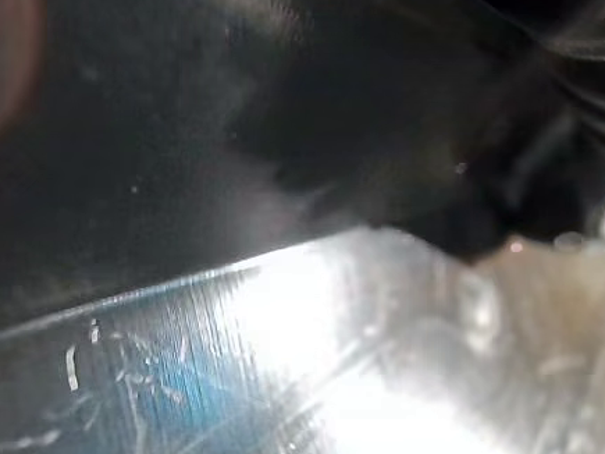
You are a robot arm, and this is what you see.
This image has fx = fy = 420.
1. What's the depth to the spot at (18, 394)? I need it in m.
About 0.085 m.
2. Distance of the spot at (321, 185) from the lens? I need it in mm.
About 115 mm.
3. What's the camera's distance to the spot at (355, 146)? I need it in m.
About 0.115 m.
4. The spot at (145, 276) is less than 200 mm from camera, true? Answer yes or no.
Yes.
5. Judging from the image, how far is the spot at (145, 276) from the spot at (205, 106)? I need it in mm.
About 41 mm.
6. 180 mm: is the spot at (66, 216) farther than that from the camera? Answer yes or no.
No.
